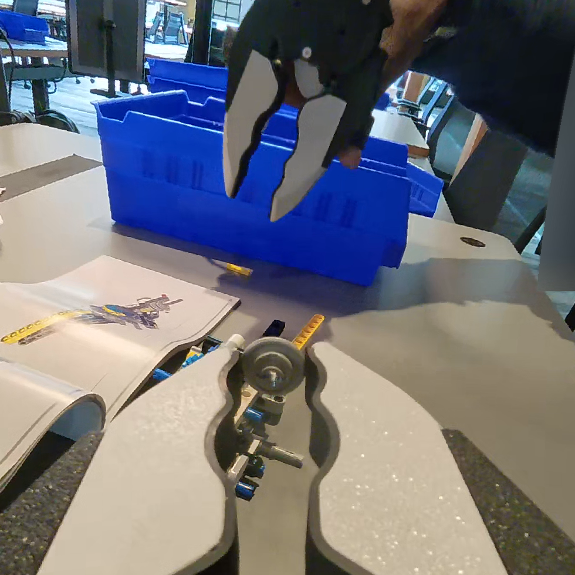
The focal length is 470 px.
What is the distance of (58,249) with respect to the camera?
0.41 m

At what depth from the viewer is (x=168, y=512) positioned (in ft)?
0.23

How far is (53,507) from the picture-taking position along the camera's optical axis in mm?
71

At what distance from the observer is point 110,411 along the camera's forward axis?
0.745 ft

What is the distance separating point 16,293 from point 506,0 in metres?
0.40

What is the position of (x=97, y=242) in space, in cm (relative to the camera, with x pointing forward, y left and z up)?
(43.8, 17.2, 3.7)

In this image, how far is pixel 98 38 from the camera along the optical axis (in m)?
1.76

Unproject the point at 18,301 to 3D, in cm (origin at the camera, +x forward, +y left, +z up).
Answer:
(29.0, 16.6, -1.1)

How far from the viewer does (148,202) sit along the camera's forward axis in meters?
0.47

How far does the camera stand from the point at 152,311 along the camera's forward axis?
34.2 cm

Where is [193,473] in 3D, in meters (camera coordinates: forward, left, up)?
(0.079, 0.017, -0.033)

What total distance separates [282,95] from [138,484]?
319 mm

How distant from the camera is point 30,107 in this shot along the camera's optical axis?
4.33 metres

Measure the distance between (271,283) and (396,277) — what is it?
148 millimetres

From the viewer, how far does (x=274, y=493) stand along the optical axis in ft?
0.70
